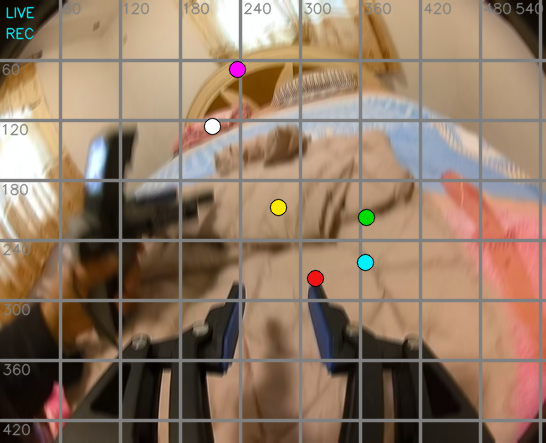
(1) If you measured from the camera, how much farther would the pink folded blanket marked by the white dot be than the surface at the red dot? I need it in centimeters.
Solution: 102.7
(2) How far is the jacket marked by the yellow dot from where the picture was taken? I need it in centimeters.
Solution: 21.5
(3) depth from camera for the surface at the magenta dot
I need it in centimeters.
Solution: 127.5
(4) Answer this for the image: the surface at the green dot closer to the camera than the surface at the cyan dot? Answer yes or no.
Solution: no
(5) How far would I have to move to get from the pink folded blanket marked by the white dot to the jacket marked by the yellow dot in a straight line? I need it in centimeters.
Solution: 124.5
